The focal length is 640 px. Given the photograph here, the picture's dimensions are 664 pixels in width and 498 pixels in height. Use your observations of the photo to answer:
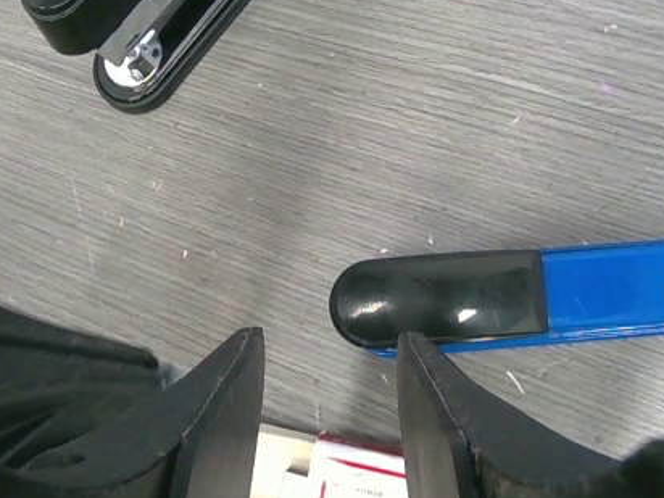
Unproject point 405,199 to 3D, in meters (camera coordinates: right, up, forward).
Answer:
(0.029, 0.019, 0.249)

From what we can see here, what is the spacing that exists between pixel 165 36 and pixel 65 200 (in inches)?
3.42

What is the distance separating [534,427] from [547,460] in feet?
0.051

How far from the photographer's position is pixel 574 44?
0.240 metres

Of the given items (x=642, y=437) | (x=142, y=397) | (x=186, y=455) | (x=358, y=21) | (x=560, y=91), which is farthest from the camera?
(x=358, y=21)

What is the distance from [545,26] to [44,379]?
0.212m

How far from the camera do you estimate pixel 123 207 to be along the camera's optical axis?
11.10 inches

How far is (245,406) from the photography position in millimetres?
121

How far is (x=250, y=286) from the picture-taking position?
0.858 ft

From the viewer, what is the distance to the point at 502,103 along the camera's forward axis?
24.4 cm

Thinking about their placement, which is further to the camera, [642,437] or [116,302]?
[116,302]

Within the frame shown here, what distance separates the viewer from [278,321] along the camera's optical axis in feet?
0.842

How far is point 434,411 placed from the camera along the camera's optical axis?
9.3 cm

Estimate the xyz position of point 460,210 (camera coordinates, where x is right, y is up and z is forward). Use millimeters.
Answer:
(49, 15, 243)

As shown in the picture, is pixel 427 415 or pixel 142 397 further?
pixel 142 397

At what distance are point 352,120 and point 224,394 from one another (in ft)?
0.579

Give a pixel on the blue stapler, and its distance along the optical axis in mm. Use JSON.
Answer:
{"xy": [587, 298], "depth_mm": 184}

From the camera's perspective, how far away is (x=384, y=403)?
0.793 feet
